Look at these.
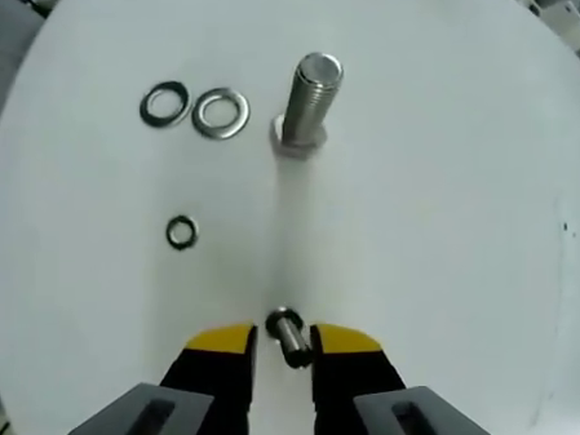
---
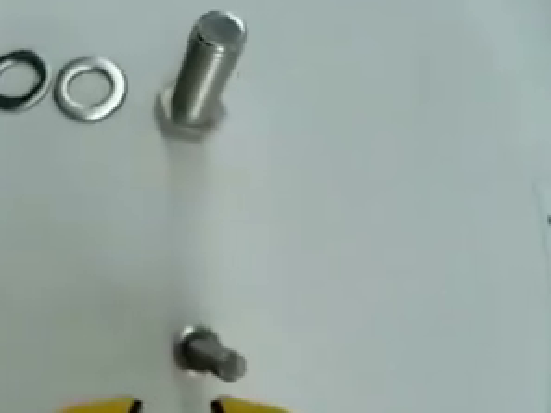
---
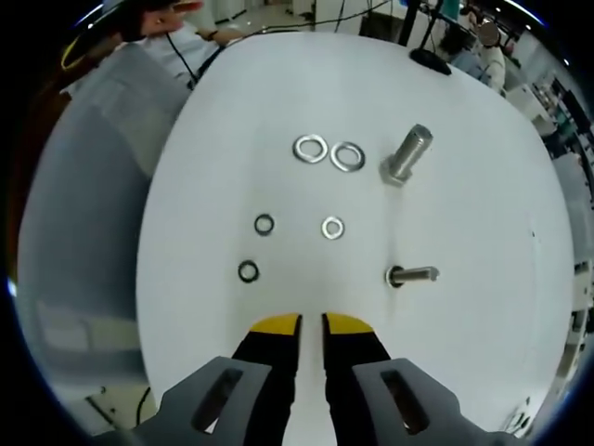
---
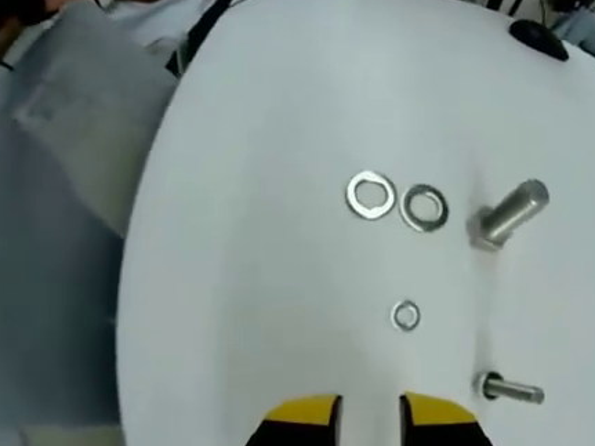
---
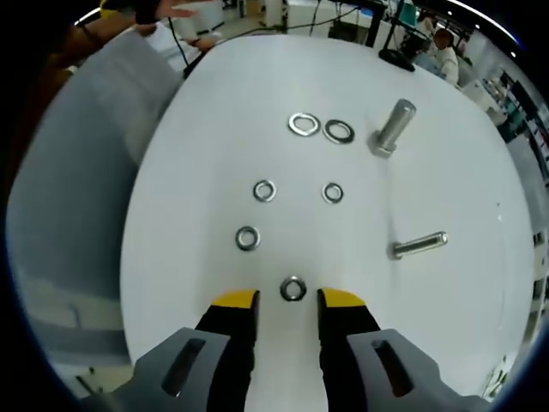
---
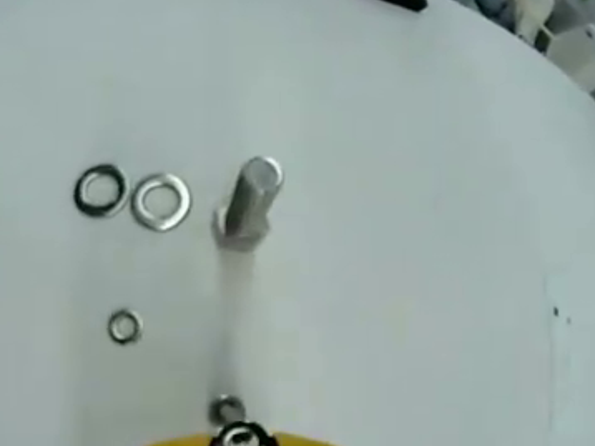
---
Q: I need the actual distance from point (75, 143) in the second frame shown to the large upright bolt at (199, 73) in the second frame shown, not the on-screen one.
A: 7cm
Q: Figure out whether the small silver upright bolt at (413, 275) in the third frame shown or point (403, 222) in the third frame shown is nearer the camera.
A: The small silver upright bolt at (413, 275) in the third frame shown
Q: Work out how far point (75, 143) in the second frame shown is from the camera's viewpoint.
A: 16cm
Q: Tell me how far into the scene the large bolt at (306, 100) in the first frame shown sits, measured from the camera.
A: 11cm
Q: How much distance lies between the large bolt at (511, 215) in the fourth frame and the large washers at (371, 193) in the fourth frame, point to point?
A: 9cm
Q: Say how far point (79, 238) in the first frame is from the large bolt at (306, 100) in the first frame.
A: 15cm
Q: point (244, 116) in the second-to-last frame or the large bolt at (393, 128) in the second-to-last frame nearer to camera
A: The large bolt at (393, 128) in the second-to-last frame
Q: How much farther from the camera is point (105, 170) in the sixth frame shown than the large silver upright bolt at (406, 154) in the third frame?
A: 5cm
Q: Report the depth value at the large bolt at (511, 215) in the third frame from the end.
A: 14cm
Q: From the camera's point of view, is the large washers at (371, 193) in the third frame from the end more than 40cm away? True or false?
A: False
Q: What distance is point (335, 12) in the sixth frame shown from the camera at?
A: 32cm
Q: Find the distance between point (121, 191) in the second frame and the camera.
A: 16cm
